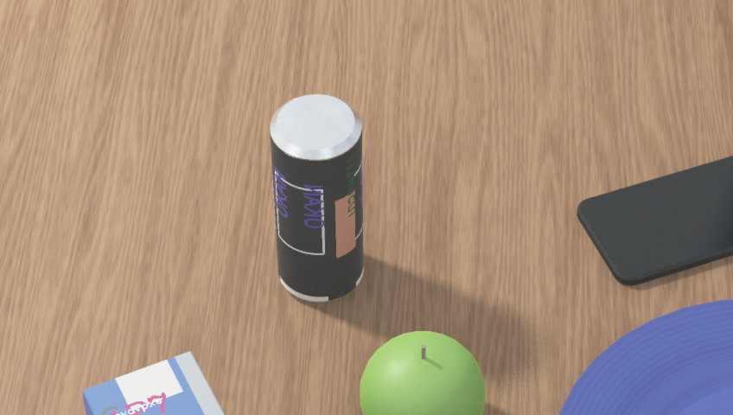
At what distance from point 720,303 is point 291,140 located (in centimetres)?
28.3

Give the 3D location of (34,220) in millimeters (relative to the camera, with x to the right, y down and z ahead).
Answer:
(-212, 8, 1306)

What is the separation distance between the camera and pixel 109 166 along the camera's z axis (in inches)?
52.65

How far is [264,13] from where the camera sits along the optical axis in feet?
4.71

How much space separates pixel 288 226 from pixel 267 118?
0.17 metres

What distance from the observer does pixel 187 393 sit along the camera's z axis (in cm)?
112.2

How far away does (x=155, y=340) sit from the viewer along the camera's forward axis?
1.24 meters

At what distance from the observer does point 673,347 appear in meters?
1.22

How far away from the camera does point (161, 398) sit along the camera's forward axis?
3.676 feet

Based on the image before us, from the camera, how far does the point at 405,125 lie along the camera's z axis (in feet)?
4.46

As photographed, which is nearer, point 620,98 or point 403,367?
point 403,367

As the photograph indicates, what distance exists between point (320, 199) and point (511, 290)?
0.15 metres

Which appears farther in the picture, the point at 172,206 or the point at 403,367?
the point at 172,206

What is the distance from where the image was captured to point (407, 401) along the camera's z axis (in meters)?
1.13

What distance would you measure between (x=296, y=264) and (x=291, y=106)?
105 mm

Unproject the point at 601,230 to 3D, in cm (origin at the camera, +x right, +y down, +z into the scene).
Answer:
(14.8, 1.4, 128.6)

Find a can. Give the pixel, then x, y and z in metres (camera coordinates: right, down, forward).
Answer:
(318,196), at (-0.028, -0.006, 1.182)

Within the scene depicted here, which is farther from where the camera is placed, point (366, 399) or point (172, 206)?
point (172, 206)
